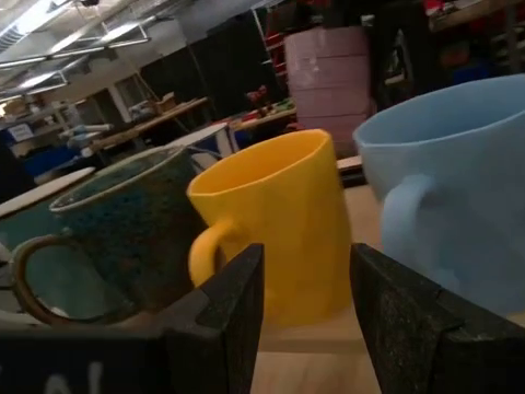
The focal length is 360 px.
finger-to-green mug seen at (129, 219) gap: 0.156 m
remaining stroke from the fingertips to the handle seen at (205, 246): 0.060 m
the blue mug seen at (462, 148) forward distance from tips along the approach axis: 0.039 m
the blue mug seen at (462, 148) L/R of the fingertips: right
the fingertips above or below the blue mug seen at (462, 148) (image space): below
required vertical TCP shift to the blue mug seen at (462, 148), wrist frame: 0.028 m up
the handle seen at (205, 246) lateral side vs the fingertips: left
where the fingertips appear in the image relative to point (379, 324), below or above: above
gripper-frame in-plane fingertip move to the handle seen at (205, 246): 0.048 m left, then 0.026 m down
